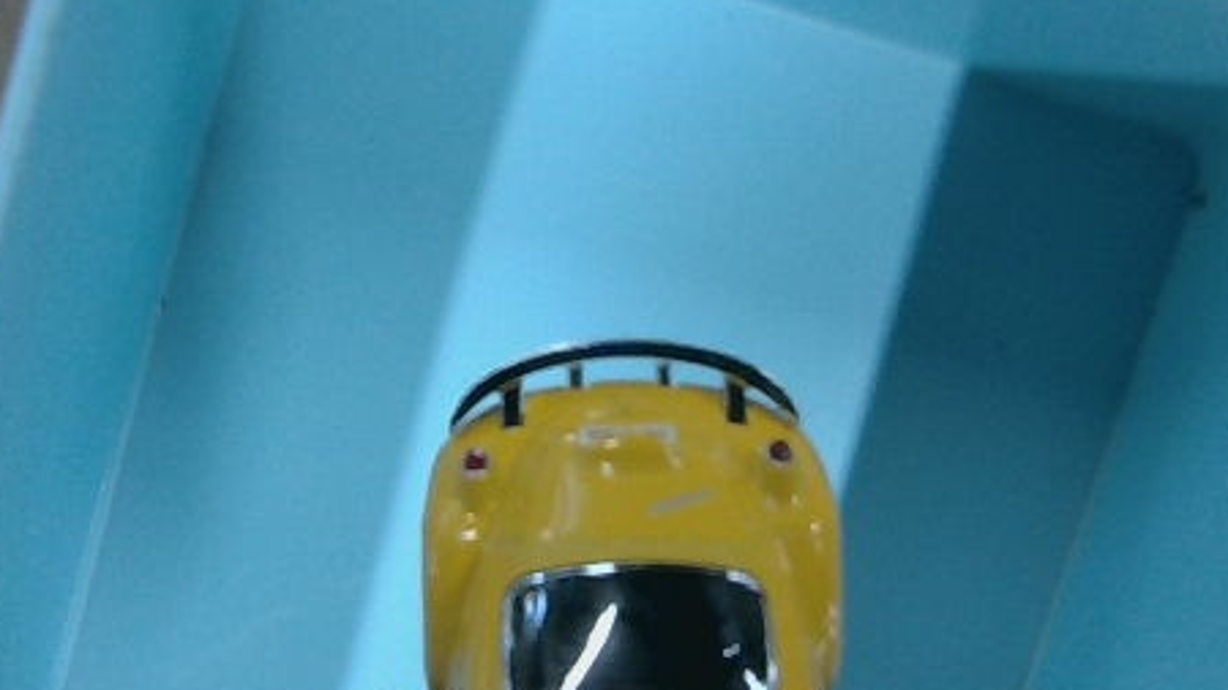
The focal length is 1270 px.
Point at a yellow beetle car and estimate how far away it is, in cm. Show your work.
Position in the image: (631, 535)
Edge pixels: (427, 655), (839, 655)
Size in pixels = 839 - 427 = 412 px
Actual size ≈ 4.7 cm
Depth = focal length × actual size / size in pixels = 1270 × 4.7 / 412 = 14.5 cm
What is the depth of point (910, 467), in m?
0.297
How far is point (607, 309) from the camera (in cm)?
28.7
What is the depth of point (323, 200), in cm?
27.8
